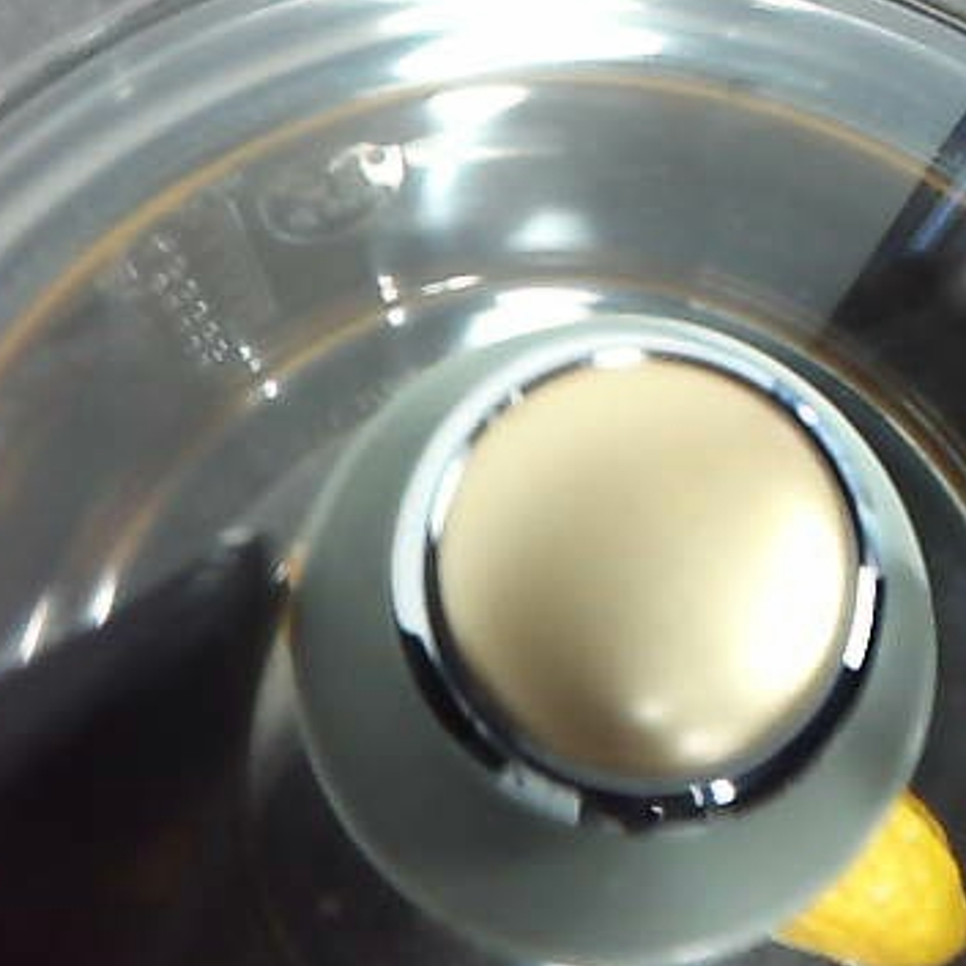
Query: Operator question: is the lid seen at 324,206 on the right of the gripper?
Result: No
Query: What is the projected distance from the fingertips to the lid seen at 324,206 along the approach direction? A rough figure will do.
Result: 0.09 metres
